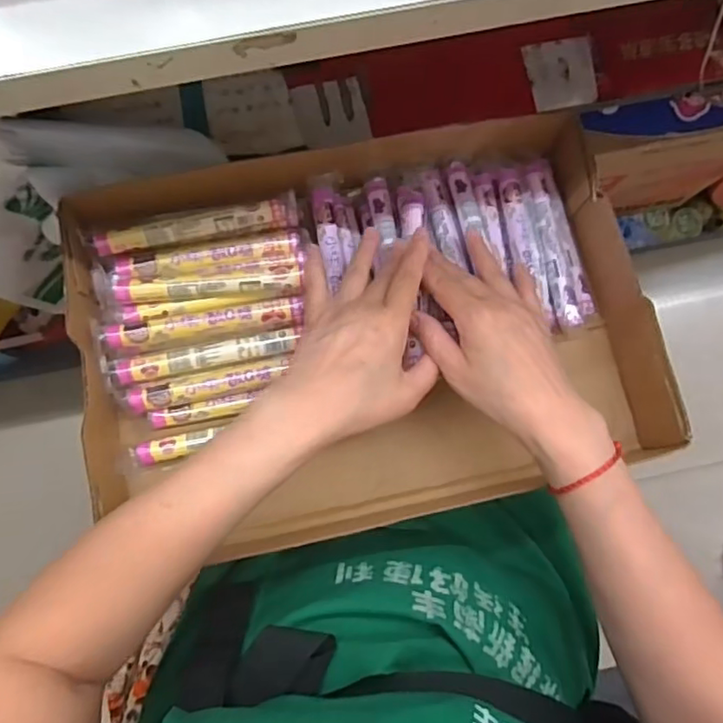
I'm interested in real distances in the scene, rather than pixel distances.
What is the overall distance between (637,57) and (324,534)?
22.23 inches

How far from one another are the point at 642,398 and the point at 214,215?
1.181 feet

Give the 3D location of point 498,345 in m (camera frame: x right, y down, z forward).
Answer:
(0.086, -0.010, 0.374)

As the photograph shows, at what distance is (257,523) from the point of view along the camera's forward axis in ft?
1.41

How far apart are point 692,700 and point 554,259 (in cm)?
31.4

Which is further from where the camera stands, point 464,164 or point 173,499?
point 464,164

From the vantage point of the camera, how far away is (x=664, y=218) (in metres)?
1.07

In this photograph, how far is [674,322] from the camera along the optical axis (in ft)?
3.87

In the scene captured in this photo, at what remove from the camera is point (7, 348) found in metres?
0.90

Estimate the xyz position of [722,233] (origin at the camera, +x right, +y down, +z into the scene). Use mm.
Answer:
(676, -239, 1108)

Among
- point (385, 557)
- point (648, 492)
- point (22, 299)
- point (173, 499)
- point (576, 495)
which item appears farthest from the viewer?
point (648, 492)

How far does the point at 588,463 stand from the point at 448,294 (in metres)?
0.14

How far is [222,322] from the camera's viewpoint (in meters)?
0.44

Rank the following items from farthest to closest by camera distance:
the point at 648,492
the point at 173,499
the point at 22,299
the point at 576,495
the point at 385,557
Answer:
the point at 648,492 → the point at 22,299 → the point at 385,557 → the point at 576,495 → the point at 173,499

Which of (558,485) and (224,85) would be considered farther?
(224,85)

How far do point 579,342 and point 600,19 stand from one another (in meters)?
0.36

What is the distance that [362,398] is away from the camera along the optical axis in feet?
1.19

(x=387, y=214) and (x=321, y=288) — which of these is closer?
(x=321, y=288)

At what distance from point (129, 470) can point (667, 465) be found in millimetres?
1030

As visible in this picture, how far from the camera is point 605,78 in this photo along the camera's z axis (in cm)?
60.5

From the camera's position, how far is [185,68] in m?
0.26

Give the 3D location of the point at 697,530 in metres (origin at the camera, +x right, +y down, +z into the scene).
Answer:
(0.644, 0.323, 1.133)

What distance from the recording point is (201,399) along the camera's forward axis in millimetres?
440
